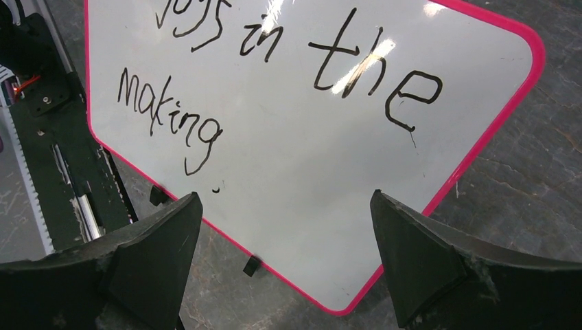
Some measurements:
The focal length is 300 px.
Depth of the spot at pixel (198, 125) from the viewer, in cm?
About 31.7 cm.

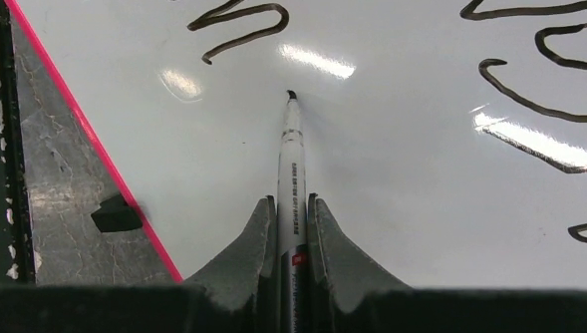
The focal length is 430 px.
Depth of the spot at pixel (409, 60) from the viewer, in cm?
About 16.9 cm.

